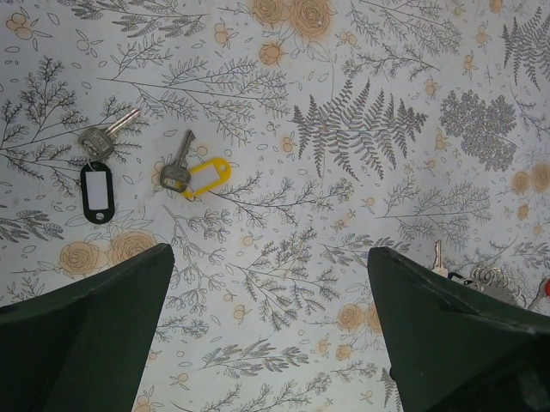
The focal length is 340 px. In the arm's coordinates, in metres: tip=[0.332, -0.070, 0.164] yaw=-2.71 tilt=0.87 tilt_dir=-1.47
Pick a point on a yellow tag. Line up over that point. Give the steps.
Yellow tag: at (208, 176)
Spot straight below the gripper: (208, 220)
Offset right in the image ~ 0.000 m
Offset up in the image ~ 0.038 m
Image right, in the arm's axes = (cos(yaw), sin(yaw)) = (cos(-2.71), sin(-2.71)) = (-0.908, -0.418)
Image up, in the arm's axes = (-sin(yaw), cos(yaw)) = (0.418, -0.908)
Move = offset right * image right + offset up * image up = 0.000 * (-0.908, -0.418) + 0.038 * (0.418, -0.908) = (0.016, -0.035) m
Goal = tip + move = (0.332, -0.070) + (0.016, -0.035) = (0.348, -0.105) m
Distance to move = sqrt(0.016**2 + (-0.035)**2) = 0.038 m
Already lined up (within 0.02 m)? 0.038 >= 0.02, so no
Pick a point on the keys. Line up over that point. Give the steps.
Keys: at (175, 174)
Spot straight below the gripper: (208, 220)
Offset right in the image ~ -0.027 m
Offset up in the image ~ 0.039 m
Image right, in the arm's axes = (cos(yaw), sin(yaw)) = (cos(-2.71), sin(-2.71)) = (-0.908, -0.418)
Image up, in the arm's axes = (-sin(yaw), cos(yaw)) = (0.418, -0.908)
Move = offset right * image right + offset up * image up = -0.027 * (-0.908, -0.418) + 0.039 * (0.418, -0.908) = (0.041, -0.024) m
Goal = tip + move = (0.332, -0.070) + (0.041, -0.024) = (0.373, -0.094) m
Distance to move = sqrt(0.041**2 + (-0.024)**2) = 0.048 m
Already lined up (within 0.02 m)? 0.048 >= 0.02, so no
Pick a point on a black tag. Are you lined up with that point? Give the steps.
Black tag: at (96, 193)
Spot straight below the gripper: (208, 220)
Offset right in the image ~ -0.086 m
Offset up in the image ~ 0.023 m
Image right, in the arm's axes = (cos(yaw), sin(yaw)) = (cos(-2.71), sin(-2.71)) = (-0.908, -0.418)
Image up, in the arm's axes = (-sin(yaw), cos(yaw)) = (0.418, -0.908)
Move = offset right * image right + offset up * image up = -0.086 * (-0.908, -0.418) + 0.023 * (0.418, -0.908) = (0.088, 0.015) m
Goal = tip + move = (0.332, -0.070) + (0.088, 0.015) = (0.420, -0.055) m
Distance to move = sqrt(0.088**2 + 0.015**2) = 0.089 m
Lined up (within 0.02 m)? 0.089 >= 0.02, so no
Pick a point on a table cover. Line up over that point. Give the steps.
Table cover: at (361, 257)
Spot straight below the gripper: (208, 220)
Offset right in the image ~ 0.157 m
Offset up in the image ~ -0.044 m
Image right, in the arm's axes = (cos(yaw), sin(yaw)) = (cos(-2.71), sin(-2.71)) = (-0.908, -0.418)
Image up, in the arm's axes = (-sin(yaw), cos(yaw)) = (0.418, -0.908)
Move = offset right * image right + offset up * image up = 0.157 * (-0.908, -0.418) + (-0.044) * (0.418, -0.908) = (-0.161, -0.026) m
Goal = tip + move = (0.332, -0.070) + (-0.161, -0.026) = (0.171, -0.096) m
Distance to move = sqrt((-0.161)**2 + (-0.026)**2) = 0.163 m
Already lined up (within 0.02 m)? 0.163 >= 0.02, so no
